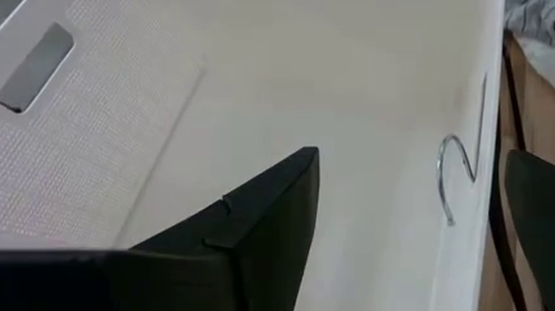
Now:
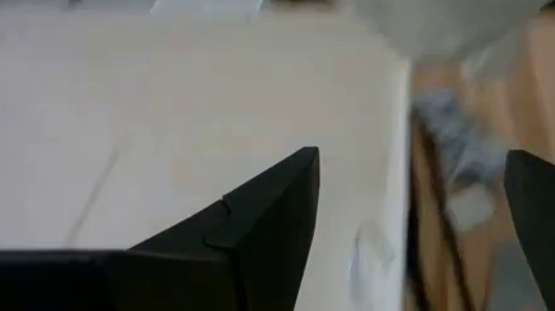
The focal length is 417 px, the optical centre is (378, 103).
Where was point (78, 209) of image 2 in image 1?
[177, 111]
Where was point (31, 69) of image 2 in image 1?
out of view
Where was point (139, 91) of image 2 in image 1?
[231, 2]
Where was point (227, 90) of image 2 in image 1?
[314, 4]
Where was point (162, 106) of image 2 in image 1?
[251, 19]
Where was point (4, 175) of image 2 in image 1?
[119, 72]
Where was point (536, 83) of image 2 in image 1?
out of view
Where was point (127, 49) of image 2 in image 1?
out of view
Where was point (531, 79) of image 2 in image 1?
out of view
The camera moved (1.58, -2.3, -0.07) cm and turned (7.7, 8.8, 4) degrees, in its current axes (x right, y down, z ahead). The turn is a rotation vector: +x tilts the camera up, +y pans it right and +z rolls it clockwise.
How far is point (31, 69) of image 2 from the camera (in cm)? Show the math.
In image 1: out of view, so can't triangulate
Depth by eye ≈ 38.2 cm
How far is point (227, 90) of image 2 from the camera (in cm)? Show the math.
In image 1: (314, 4)
Lens distortion: small
Without the rotation = (314, 4) rotated by (-7.7, -8.8, -4) degrees = (243, 66)
Shift in y = 66 - 90 = -24 px
Pixels from centre = 66 - 103 = -37 px
Depth = (focal length × move down - pixels from centre × move ahead) / shift = (417 × (-2.3) - (-37) × (-0.07)) / (-24) = (-959.1 - 2.59) / (-24) = -961.69 / (-24) = 40.1 cm
